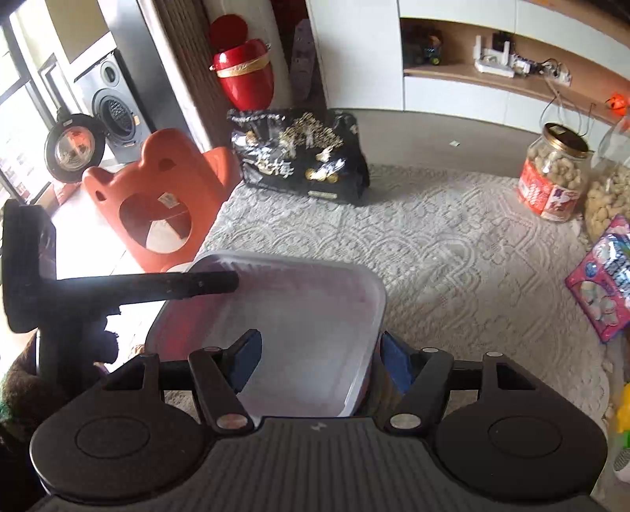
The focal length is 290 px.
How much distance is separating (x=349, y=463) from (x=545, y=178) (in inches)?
19.29

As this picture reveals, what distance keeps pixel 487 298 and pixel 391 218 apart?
7.53 inches

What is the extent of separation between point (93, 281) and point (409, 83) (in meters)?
1.624

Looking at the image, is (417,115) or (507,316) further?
(417,115)

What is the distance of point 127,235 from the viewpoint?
0.632 m

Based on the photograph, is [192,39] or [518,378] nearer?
[518,378]

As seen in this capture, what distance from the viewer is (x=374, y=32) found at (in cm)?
109.6

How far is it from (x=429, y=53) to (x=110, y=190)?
5.272 ft

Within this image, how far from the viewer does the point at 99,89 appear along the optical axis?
1.220m

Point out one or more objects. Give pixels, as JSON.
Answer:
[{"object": "tub", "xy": [299, 315]}]

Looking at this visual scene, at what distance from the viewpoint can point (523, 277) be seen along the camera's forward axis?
1.124 ft

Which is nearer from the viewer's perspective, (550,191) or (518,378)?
(518,378)

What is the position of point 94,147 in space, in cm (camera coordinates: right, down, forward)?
(-163.5, -85.8, 153.7)

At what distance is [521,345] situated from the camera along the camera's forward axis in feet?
0.958

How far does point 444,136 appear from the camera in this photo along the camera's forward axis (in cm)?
125.5

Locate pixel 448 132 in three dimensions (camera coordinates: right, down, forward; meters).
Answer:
(0.650, -0.674, 1.273)

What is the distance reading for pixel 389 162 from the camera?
3.896 ft

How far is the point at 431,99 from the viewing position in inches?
51.87
